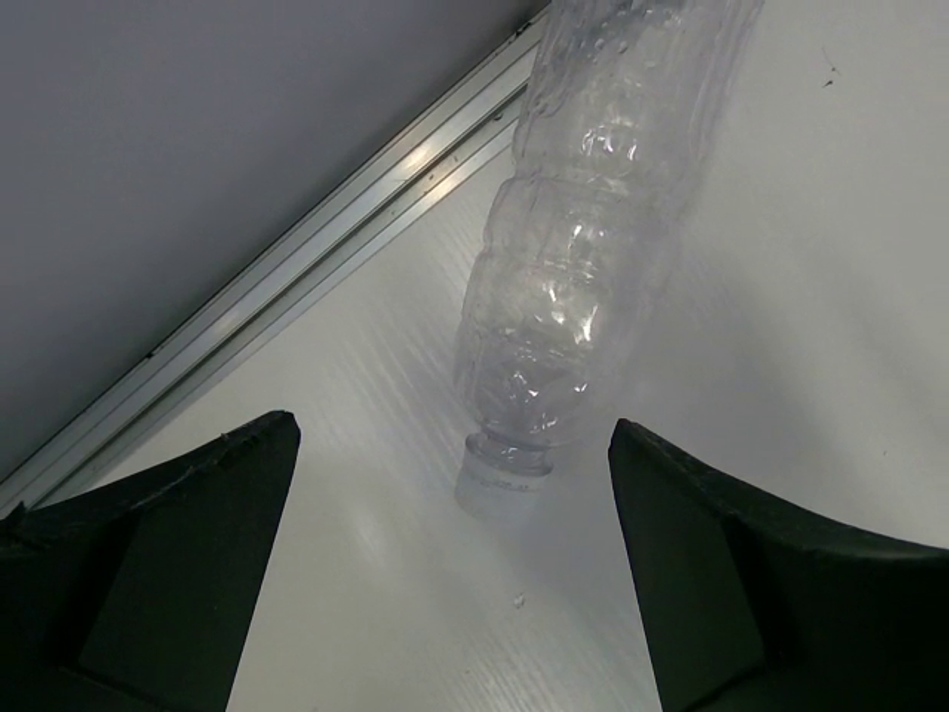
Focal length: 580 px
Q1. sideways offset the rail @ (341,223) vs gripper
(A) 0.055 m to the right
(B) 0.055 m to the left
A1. B

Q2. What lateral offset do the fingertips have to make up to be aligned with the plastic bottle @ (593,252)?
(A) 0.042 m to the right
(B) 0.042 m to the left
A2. A

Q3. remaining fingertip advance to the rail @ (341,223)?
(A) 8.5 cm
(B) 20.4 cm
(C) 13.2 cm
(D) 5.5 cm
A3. C

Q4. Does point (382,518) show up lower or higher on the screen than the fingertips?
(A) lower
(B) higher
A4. A

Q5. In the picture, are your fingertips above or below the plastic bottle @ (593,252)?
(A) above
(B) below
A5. B

